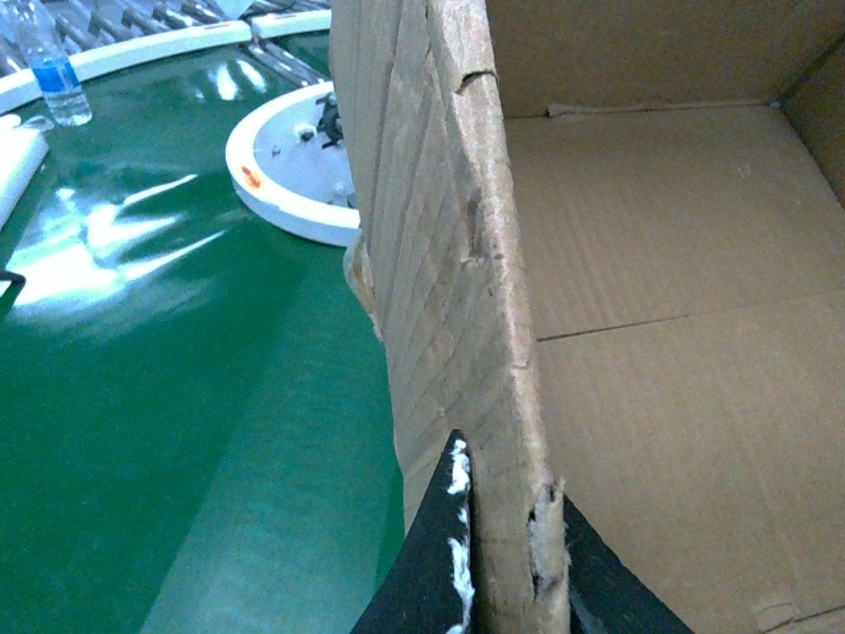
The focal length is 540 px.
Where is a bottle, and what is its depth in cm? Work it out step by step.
Location: (33, 27)
Edges: (32, 68), (66, 54)
Apparent size = √((66 − 32)² + (68 − 54)²) = 37 px
Real size ≈ 5.8 cm
Depth = focal length × real size ÷ apparent size = 540 × 5.8 ÷ 37 = 84.6 cm
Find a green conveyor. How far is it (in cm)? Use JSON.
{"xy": [201, 472], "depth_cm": 45.5}
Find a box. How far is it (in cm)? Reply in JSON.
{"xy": [600, 258], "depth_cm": 30.9}
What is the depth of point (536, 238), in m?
0.308
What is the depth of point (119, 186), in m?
0.804
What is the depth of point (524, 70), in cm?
30.8
